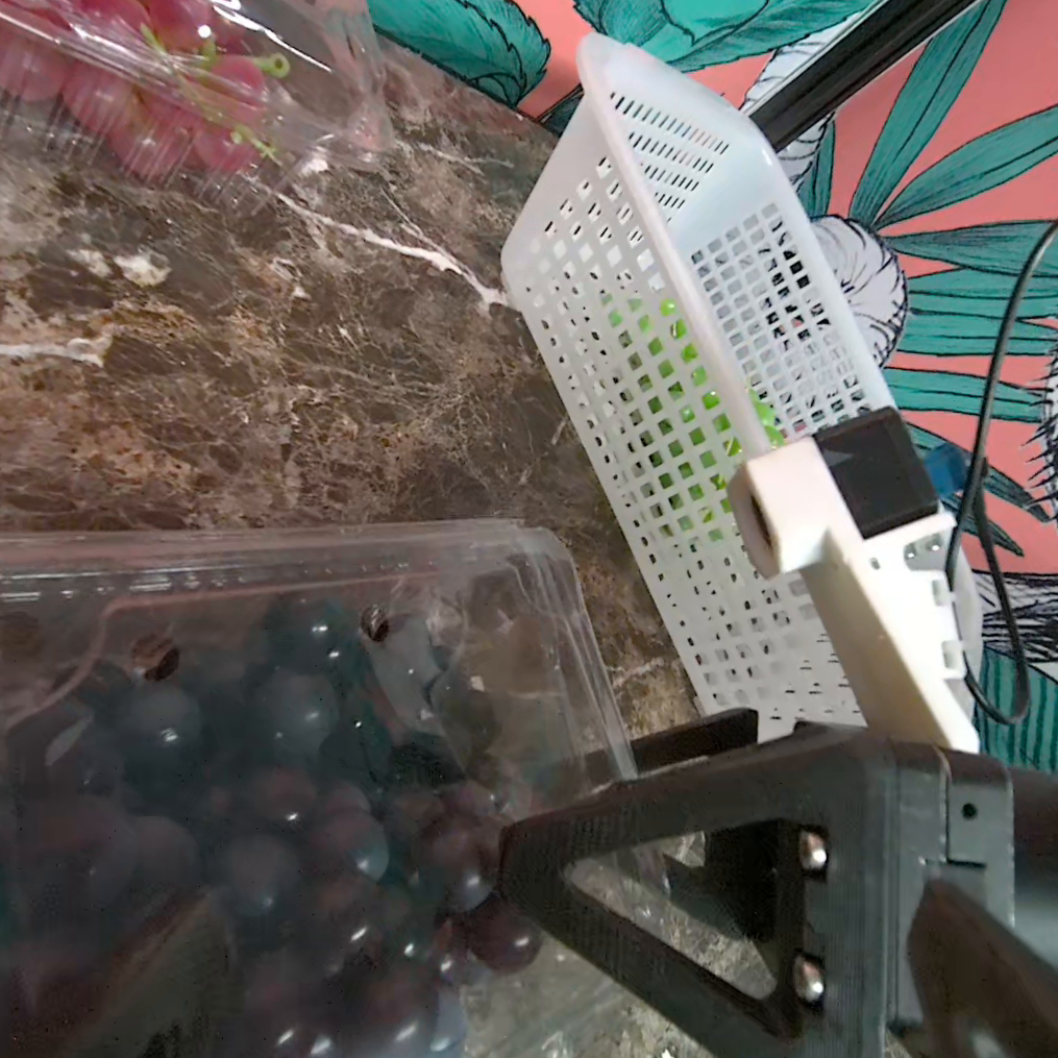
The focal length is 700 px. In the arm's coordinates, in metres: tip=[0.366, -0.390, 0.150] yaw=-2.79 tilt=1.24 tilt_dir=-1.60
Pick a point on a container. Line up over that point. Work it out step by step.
Container: pixel (164, 48)
Going straight down, the gripper lands at: (167, 971)
Error right in the picture ≈ -0.087 m
Error up in the picture ≈ 0.197 m
Picture right, in the arm's axes = (cos(yaw), sin(yaw)) = (cos(-2.79), sin(-2.79)) = (-0.939, -0.344)
Picture up, in the arm's axes = (-sin(yaw), cos(yaw)) = (0.344, -0.939)
Move = error right × picture right + error up × picture up = -0.087 × (-0.939, -0.344) + 0.197 × (0.344, -0.939) = (0.149, -0.155) m
Target = tip + move = (0.366, -0.390) + (0.149, -0.155) = (0.515, -0.545) m
Length of the move = √(0.149² + (-0.155)²) = 0.215 m
Lined up to begin with (within 0.02 m)? 0.215 ≥ 0.02, so no
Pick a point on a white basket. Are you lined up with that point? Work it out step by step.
White basket: pixel (664, 269)
Going straight down, the gripper lands at: (167, 971)
Error right in the picture ≈ 0.088 m
Error up in the picture ≈ 0.236 m
Picture right, in the arm's axes = (cos(yaw), sin(yaw)) = (cos(-2.79), sin(-2.79)) = (-0.939, -0.344)
Picture up, in the arm's axes = (-sin(yaw), cos(yaw)) = (0.344, -0.939)
Move = error right × picture right + error up × picture up = 0.088 × (-0.939, -0.344) + 0.236 × (0.344, -0.939) = (-0.001, -0.252) m
Target = tip + move = (0.366, -0.390) + (-0.001, -0.252) = (0.365, -0.642) m
Length of the move = √((-0.001)² + (-0.252)²) = 0.252 m
Lined up (within 0.02 m)? 0.252 ≥ 0.02, so no
